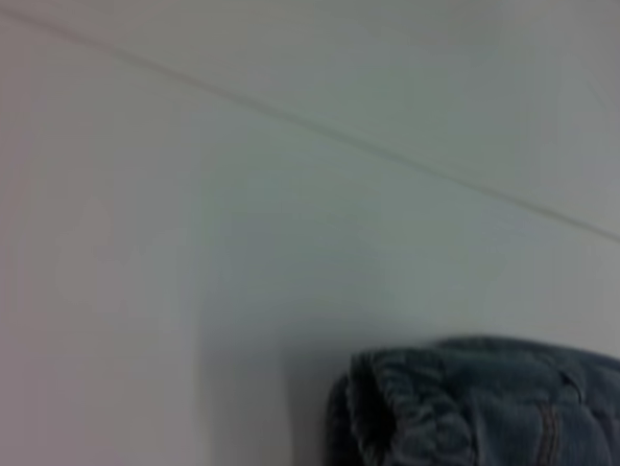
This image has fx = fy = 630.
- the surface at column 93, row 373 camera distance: 8.5 inches
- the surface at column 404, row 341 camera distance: 11.9 inches
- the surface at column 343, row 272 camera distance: 12.1 inches
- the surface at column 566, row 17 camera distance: 28.1 inches
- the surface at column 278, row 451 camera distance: 9.4 inches
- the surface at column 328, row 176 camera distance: 13.4 inches
